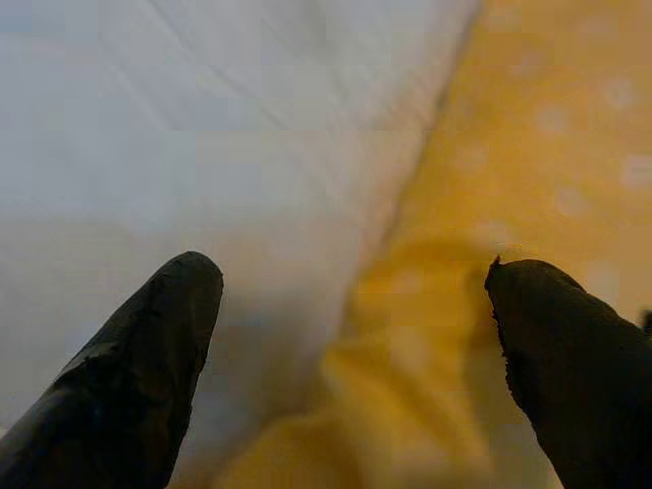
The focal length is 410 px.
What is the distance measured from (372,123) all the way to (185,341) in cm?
11.0

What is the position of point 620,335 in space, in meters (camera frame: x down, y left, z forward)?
(0.015, -0.047, 0.067)

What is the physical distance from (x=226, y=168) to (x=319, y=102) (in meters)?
0.043

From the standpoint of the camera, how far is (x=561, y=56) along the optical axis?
13.8 centimetres

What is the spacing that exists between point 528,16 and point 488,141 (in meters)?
0.054

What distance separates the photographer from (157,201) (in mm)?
127

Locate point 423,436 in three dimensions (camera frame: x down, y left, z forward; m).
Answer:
(0.044, -0.021, 0.091)

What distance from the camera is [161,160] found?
0.425 ft

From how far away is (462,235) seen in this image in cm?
11.6

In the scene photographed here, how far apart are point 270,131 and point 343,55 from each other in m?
0.044

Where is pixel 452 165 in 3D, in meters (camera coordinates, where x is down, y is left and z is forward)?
(-0.024, -0.040, 0.132)

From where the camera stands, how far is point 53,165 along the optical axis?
121 millimetres

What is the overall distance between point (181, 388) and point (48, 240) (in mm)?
77

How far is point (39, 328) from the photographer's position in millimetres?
119

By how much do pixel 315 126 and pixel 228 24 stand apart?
0.153ft

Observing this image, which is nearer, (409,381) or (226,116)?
(409,381)

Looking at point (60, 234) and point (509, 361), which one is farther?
point (60, 234)

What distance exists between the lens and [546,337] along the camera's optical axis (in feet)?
0.253

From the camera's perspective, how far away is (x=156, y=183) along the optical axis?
0.128 metres

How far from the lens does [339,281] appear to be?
13.9cm
